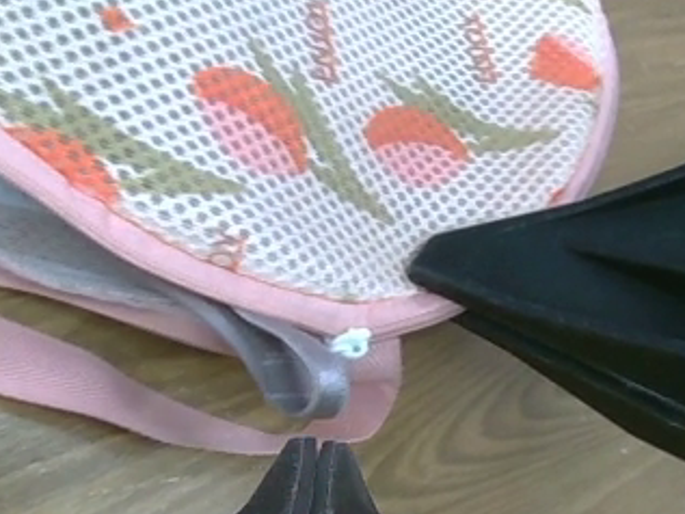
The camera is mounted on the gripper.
Operator: depth of the surface at (29, 180)
Give it in metres.
Robot: 0.159 m
Operator: What's the depth to the surface at (96, 122)? Give it in metres.
Robot: 0.171 m
Operator: Where along the depth axis is the surface at (390, 50), counting from the camera? Give it in metres.
Robot: 0.225 m
Operator: Please compare the surface at (234, 223) and the surface at (413, 124) and say which is nearer to the camera.
Robot: the surface at (234, 223)
Operator: Report the depth value at the surface at (491, 385). Give it in metres.
Robot: 0.283 m
Operator: Depth estimate for the surface at (474, 413), please. Give it in metres.
Robot: 0.276 m
